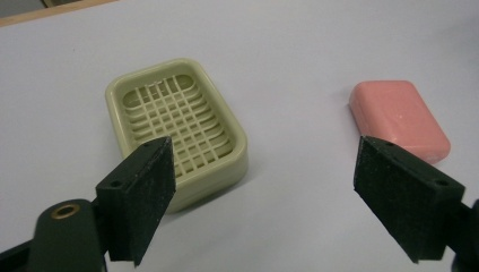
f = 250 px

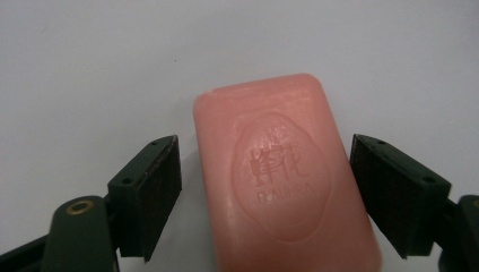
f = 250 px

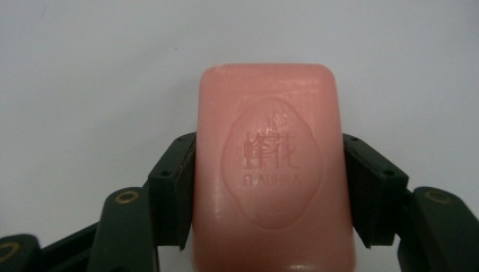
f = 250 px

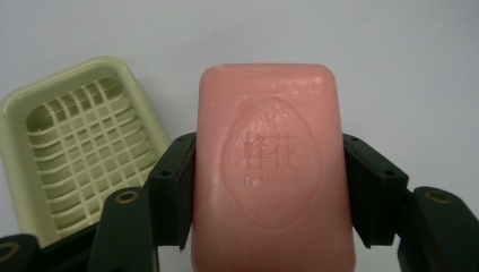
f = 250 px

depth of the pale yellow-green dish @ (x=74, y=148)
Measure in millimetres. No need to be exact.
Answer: The depth of the pale yellow-green dish @ (x=74, y=148) is 160 mm.
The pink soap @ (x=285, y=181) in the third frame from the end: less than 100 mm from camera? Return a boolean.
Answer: true
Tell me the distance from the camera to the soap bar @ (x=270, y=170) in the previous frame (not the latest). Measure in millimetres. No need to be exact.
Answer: The depth of the soap bar @ (x=270, y=170) in the previous frame (not the latest) is 73 mm.
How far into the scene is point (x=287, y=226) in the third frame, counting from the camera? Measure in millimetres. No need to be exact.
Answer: In camera coordinates, point (x=287, y=226) in the third frame has a depth of 70 mm.
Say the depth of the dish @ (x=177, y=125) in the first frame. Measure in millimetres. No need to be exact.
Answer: Measured from the camera, the dish @ (x=177, y=125) in the first frame is 203 mm away.
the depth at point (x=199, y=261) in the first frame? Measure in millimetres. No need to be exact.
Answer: Along the camera's viewing axis, point (x=199, y=261) in the first frame is 160 mm out.
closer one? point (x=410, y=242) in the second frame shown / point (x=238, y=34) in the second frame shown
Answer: Of point (x=410, y=242) in the second frame shown and point (x=238, y=34) in the second frame shown, the one in front from the camera's view is point (x=410, y=242) in the second frame shown.
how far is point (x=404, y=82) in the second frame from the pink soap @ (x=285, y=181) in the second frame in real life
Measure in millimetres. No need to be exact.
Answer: The pink soap @ (x=285, y=181) in the second frame and point (x=404, y=82) in the second frame sit about 94 mm from each other.
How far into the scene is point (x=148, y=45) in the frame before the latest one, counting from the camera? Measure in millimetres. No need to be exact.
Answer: The z-distance from the camera to point (x=148, y=45) in the frame before the latest one is 133 mm.
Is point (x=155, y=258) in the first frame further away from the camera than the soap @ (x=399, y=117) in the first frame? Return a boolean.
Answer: false
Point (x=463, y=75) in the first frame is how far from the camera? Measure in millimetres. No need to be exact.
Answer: Measured from the camera, point (x=463, y=75) in the first frame is 265 mm away.
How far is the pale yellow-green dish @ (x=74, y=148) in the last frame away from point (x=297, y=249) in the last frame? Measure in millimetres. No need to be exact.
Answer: The 3D distance between the pale yellow-green dish @ (x=74, y=148) in the last frame and point (x=297, y=249) in the last frame comes to 157 mm.
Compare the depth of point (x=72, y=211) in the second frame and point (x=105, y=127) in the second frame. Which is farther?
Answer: For point (x=72, y=211) in the second frame versus point (x=105, y=127) in the second frame, the deeper object is point (x=105, y=127) in the second frame.
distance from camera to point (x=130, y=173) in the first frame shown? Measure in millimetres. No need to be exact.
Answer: Relative to the camera, point (x=130, y=173) in the first frame shown sits at a depth of 70 mm.
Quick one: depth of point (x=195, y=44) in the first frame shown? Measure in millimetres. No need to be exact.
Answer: Seen from the camera, point (x=195, y=44) in the first frame shown lies at a depth of 290 mm.
